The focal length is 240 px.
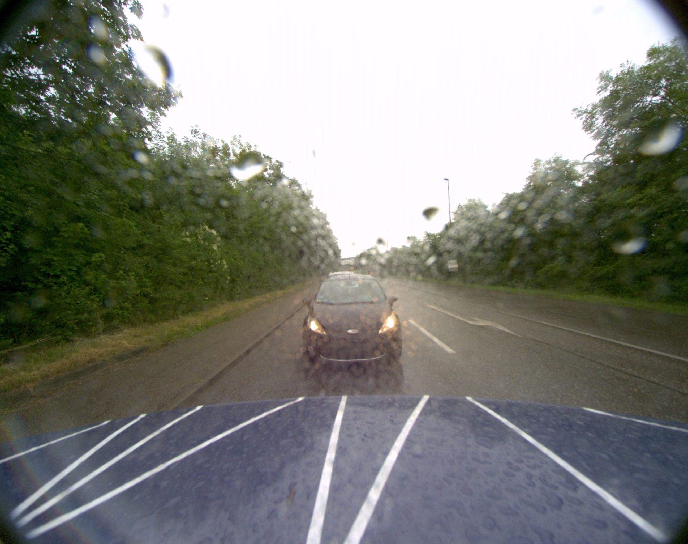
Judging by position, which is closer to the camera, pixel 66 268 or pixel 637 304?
pixel 66 268

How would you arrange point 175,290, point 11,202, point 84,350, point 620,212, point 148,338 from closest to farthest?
point 11,202 → point 84,350 → point 148,338 → point 175,290 → point 620,212

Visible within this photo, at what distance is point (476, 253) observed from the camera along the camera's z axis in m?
19.5

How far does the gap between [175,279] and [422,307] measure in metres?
8.86

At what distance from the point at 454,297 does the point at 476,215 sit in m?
9.38

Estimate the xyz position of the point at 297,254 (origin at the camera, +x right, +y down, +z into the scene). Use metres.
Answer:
(-5.42, -2.30, 27.66)

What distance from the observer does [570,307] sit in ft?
29.4

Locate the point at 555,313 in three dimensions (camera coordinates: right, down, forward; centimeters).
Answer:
(700, 129, 805)

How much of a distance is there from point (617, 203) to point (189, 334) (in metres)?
14.9

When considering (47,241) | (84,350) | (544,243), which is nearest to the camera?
(47,241)

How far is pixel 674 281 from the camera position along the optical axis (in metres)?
9.26

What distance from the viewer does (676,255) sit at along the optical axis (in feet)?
25.8

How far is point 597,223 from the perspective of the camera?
1143cm

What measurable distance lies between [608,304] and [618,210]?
4757 mm

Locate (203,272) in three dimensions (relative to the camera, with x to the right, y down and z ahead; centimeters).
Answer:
(-520, -10, 884)

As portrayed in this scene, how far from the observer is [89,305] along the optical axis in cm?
486

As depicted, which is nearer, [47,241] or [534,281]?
[47,241]

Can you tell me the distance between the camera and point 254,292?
14.4 metres

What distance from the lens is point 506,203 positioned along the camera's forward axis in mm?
19116

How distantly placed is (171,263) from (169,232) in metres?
1.14

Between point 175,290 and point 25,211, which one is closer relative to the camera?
point 25,211

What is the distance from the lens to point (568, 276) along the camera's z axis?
13.3 meters

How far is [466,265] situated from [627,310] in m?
15.6
